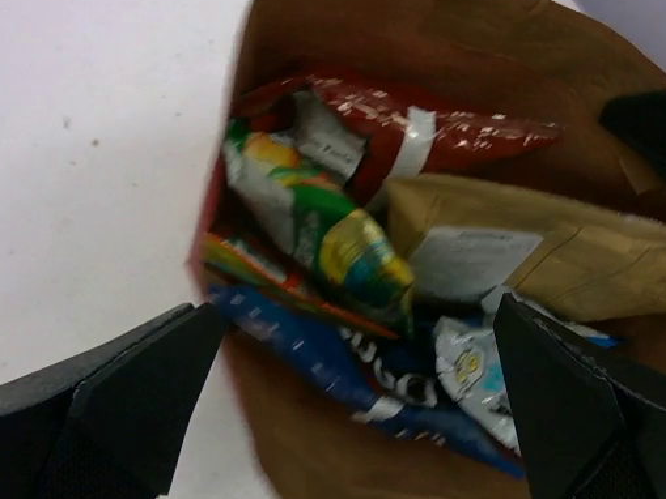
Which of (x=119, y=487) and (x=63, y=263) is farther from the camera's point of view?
(x=63, y=263)

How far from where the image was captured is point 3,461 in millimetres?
72

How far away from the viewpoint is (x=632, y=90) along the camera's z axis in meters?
0.223

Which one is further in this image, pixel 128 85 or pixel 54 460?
pixel 128 85

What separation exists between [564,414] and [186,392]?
0.093 metres

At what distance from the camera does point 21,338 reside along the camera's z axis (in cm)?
39.6

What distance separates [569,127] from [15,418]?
0.252 metres

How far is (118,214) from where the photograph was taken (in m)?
0.428

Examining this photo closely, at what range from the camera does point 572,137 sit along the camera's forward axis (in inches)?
9.80

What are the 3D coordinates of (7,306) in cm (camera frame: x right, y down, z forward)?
(-24.3, 4.3, 39.9)

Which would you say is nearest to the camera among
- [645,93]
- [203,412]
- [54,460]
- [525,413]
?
[54,460]

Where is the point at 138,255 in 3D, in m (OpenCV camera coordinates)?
(-0.156, 0.005, 0.424)

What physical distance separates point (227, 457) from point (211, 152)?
0.254 metres

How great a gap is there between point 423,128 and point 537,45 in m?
0.064

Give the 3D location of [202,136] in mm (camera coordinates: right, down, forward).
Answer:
(-113, -99, 456)

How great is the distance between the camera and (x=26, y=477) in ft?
0.249

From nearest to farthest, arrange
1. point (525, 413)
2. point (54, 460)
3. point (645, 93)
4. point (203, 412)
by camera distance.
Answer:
point (54, 460), point (525, 413), point (645, 93), point (203, 412)

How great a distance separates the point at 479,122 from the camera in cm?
24.0

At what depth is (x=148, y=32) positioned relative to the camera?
466mm

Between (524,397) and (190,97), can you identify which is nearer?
(524,397)

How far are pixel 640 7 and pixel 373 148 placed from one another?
0.519 meters

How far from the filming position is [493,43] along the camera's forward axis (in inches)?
9.03

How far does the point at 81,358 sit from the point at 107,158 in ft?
1.217
